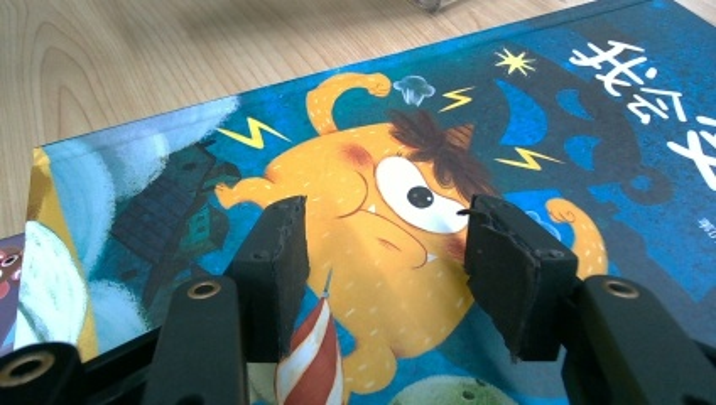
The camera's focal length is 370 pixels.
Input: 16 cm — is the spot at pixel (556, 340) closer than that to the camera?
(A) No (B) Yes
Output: (B)
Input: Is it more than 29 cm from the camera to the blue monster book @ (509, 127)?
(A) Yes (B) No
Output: (B)
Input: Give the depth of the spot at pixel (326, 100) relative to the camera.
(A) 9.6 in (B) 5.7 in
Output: (B)
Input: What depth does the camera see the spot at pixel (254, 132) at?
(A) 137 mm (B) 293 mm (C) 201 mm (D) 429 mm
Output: (A)
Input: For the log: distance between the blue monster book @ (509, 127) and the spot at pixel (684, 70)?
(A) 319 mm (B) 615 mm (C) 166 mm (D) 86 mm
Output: (D)
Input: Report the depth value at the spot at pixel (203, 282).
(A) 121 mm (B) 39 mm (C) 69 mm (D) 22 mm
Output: (C)
